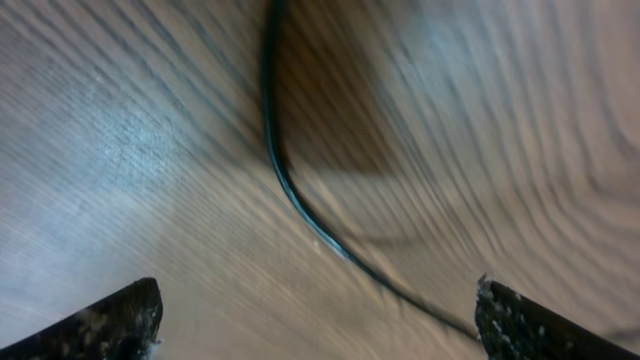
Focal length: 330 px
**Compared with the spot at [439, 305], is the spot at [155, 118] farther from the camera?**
No

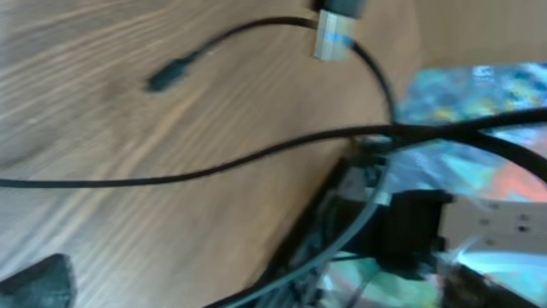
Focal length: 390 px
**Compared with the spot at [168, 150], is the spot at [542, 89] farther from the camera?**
Yes

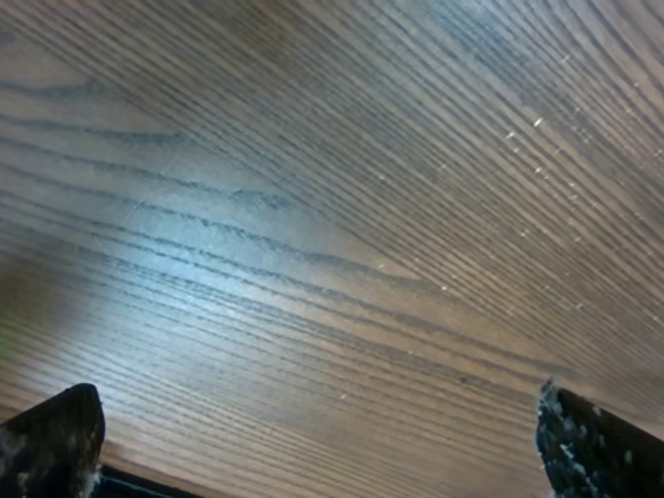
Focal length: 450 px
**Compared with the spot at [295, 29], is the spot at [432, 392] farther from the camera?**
Yes

